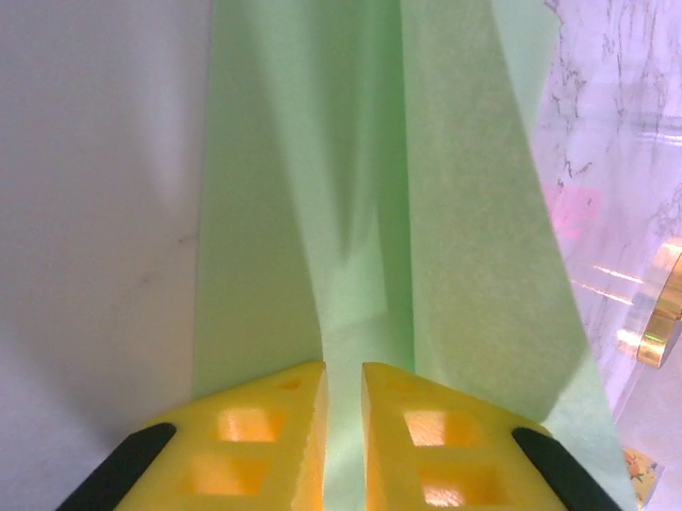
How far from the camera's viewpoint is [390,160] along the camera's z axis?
0.084 m

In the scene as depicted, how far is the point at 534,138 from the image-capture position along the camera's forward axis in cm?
12.3

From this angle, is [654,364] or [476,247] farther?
[654,364]

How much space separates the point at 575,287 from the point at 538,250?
155 mm

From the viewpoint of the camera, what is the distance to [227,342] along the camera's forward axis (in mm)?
71

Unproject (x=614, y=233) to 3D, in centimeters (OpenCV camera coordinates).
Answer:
(14.8, -1.1, 22.2)

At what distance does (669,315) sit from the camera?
0.427m

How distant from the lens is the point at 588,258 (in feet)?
0.670

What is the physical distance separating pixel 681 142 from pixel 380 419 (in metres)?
0.300

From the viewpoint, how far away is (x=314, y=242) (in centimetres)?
7.7

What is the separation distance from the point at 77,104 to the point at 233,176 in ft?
0.070

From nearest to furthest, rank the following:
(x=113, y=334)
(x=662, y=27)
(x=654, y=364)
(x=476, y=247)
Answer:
(x=113, y=334) < (x=476, y=247) < (x=662, y=27) < (x=654, y=364)

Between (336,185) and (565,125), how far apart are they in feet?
0.325

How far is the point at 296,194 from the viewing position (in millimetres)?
70

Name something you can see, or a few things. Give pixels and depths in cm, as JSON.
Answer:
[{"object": "marble table", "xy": [629, 128], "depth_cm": 18.1}]

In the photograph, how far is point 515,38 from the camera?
0.324 ft

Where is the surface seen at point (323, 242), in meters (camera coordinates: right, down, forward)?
(-0.003, -0.002, 0.078)

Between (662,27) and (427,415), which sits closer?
(427,415)
